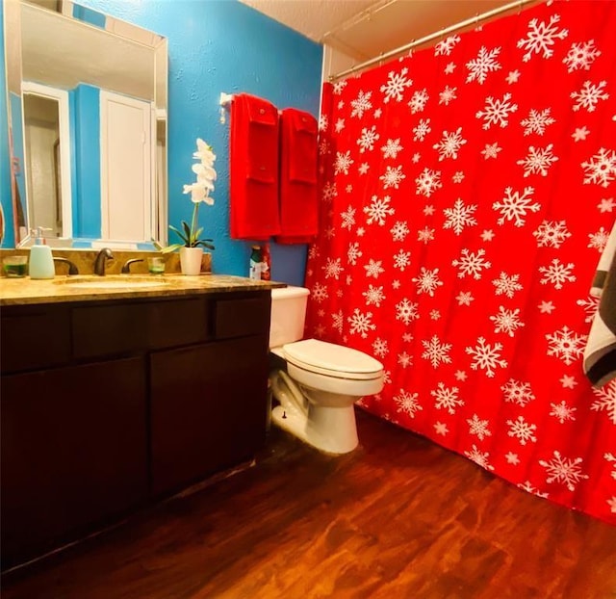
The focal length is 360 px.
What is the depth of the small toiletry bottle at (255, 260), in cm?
191.1
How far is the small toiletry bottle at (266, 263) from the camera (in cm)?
196.2
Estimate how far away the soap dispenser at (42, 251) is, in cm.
122.7
